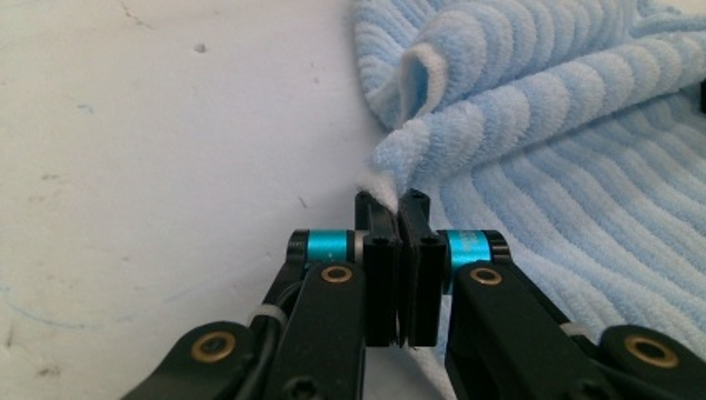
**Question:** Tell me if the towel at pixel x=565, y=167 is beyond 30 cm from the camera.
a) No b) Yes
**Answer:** a

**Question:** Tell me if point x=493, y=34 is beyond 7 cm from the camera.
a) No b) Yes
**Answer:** b

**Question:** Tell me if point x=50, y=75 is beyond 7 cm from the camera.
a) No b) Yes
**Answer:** b

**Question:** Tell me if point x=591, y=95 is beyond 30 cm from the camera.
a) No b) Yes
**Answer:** a

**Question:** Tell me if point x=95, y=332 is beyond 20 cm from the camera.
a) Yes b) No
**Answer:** b

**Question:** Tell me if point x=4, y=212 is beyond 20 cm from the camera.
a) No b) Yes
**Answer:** a

